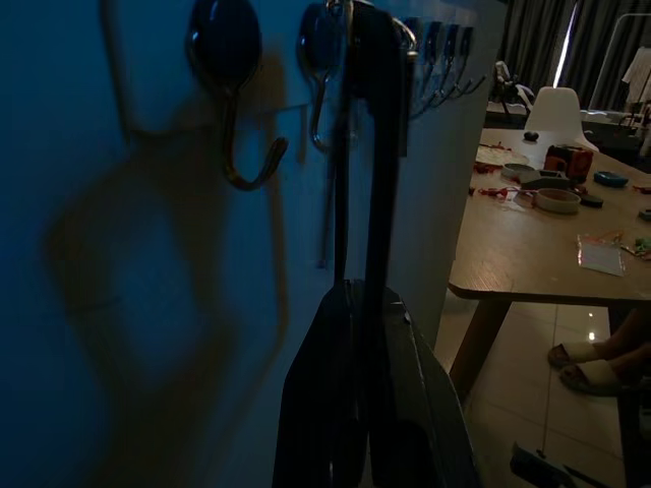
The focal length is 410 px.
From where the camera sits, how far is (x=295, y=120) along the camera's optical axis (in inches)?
5.11

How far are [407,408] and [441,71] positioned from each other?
0.246 meters

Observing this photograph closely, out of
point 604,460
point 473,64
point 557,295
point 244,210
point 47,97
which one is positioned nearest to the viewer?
point 47,97

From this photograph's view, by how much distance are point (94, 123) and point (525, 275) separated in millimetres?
650

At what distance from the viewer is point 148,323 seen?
3.91 inches

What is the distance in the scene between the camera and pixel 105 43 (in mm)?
71

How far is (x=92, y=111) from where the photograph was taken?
0.073 meters

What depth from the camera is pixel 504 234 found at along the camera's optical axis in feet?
2.452

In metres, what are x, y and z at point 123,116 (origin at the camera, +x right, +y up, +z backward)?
(-0.040, 0.025, -0.078)

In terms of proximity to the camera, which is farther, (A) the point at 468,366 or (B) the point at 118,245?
(A) the point at 468,366

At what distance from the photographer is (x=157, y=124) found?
0.084m

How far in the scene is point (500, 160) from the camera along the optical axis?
39.25 inches

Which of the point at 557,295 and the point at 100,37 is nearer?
the point at 100,37

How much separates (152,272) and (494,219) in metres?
0.802

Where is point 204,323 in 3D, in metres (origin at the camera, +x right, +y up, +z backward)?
(-0.036, -0.024, -0.118)

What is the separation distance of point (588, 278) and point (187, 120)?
2.246 feet

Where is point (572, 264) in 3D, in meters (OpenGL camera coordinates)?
(0.398, -0.035, -0.650)

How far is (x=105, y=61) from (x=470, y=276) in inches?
23.75

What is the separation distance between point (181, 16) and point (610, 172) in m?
1.123

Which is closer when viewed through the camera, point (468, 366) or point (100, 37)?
point (100, 37)

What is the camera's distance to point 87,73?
7.0 cm

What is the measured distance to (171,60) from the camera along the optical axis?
3.20 inches

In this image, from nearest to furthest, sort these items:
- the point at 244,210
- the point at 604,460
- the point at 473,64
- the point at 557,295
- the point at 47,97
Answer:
1. the point at 47,97
2. the point at 244,210
3. the point at 473,64
4. the point at 557,295
5. the point at 604,460
